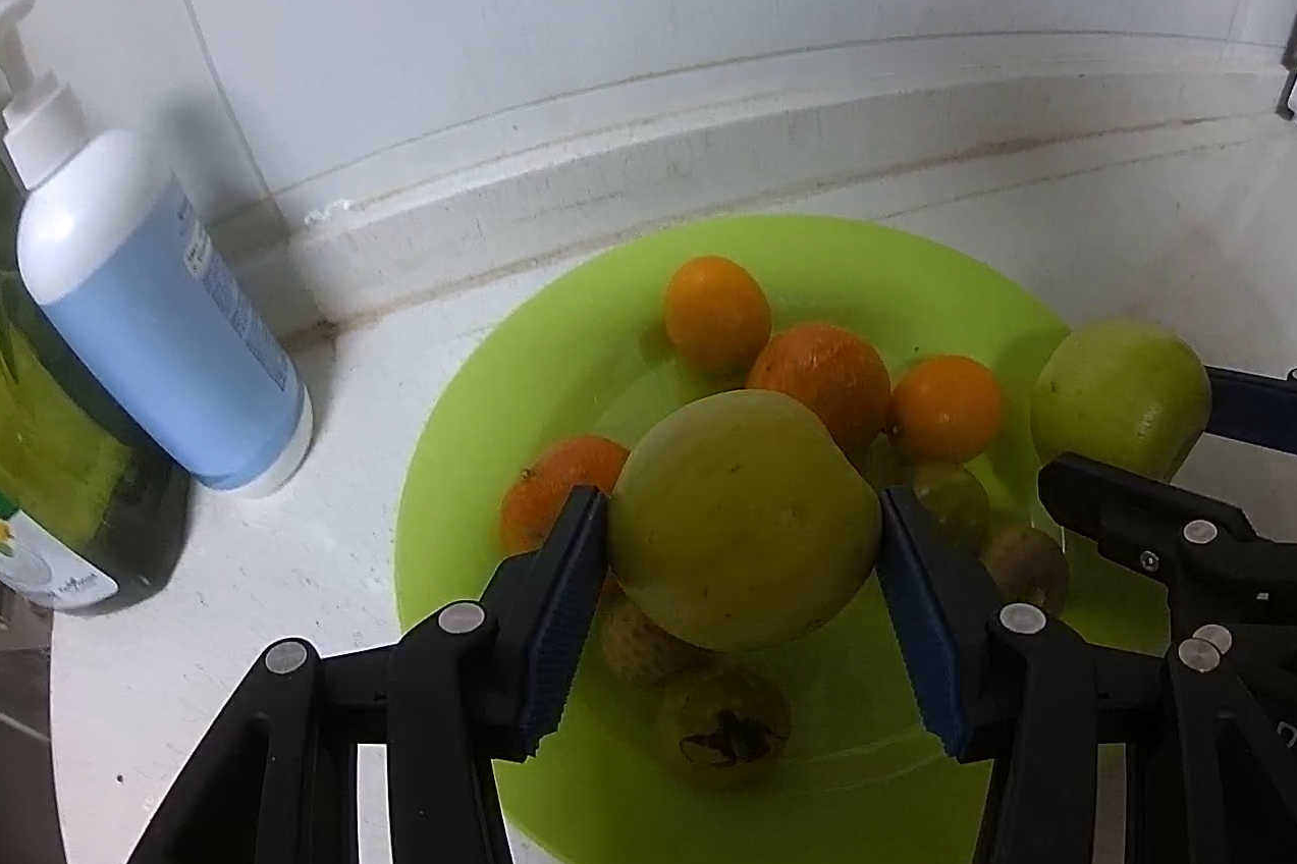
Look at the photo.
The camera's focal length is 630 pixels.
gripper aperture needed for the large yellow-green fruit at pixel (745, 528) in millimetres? 44
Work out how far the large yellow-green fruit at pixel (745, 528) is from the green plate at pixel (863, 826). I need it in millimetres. 85
